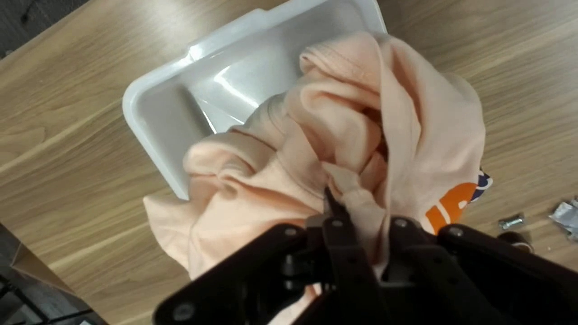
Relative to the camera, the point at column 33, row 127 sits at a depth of 46.1 cm.
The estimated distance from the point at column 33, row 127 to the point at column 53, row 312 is 185.7 cm.
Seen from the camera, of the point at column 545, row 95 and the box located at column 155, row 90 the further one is the point at column 545, row 95.
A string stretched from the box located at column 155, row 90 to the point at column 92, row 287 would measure 44.3 cm.
